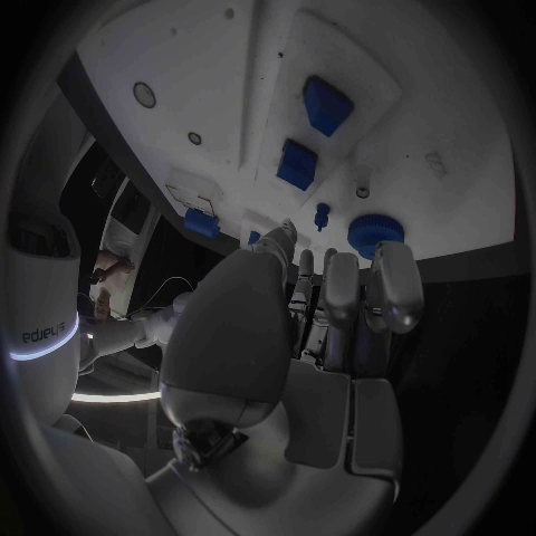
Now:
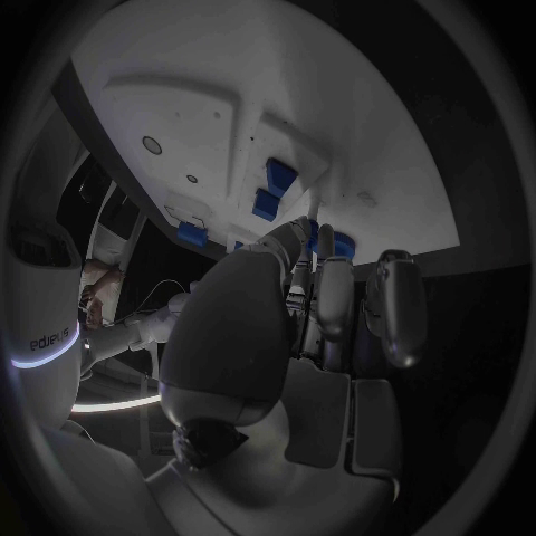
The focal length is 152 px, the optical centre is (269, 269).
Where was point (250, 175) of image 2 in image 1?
[276, 118]
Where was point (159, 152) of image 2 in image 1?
[152, 104]
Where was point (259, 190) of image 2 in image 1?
[288, 143]
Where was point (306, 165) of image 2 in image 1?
[368, 91]
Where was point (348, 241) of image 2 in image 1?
[397, 227]
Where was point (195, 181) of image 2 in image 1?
[199, 141]
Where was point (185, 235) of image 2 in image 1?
[193, 224]
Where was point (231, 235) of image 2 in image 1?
[246, 223]
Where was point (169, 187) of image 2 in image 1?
[171, 161]
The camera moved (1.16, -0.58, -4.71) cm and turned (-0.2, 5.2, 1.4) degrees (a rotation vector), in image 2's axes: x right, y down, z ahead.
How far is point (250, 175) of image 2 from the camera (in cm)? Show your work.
Same point in image 1: (276, 118)
Lens distortion: too large to triangulate
Estimated depth ≈ 11.3 cm
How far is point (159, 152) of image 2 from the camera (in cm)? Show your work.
Same point in image 1: (152, 104)
Lens distortion: too large to triangulate
Estimated depth ≈ 10.2 cm
